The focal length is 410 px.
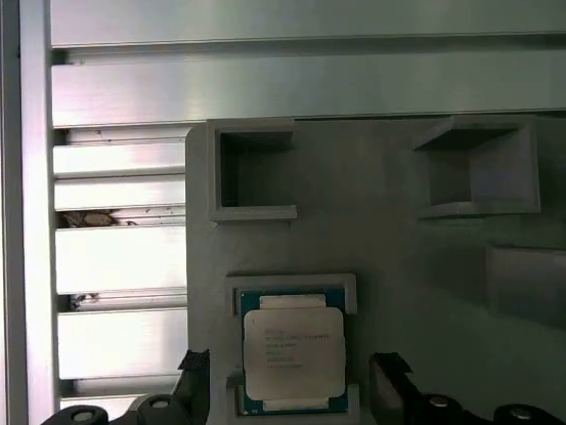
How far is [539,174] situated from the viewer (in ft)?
0.653

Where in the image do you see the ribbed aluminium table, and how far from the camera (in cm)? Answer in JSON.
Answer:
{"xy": [247, 19], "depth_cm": 19.8}

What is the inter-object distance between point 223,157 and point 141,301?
0.279 feet

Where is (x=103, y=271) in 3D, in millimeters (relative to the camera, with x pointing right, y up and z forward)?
(-85, -28, 189)

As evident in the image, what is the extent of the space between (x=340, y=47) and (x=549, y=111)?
0.362ft

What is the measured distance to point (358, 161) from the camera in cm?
19.3

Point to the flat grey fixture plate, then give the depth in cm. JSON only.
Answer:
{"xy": [401, 256], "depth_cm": 19.3}

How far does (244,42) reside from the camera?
0.650ft

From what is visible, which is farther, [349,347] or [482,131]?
[349,347]

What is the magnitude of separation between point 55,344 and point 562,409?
0.243 metres

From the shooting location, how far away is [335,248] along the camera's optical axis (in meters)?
0.191

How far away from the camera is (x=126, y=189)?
19.3 cm

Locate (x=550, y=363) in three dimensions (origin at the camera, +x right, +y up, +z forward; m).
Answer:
(0.128, -0.072, 0.197)

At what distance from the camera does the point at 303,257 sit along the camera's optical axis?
190 millimetres

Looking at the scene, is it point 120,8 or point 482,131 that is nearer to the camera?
point 482,131

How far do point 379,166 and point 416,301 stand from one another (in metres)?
0.066

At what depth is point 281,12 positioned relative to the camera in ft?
0.654

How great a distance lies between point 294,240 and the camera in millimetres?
190
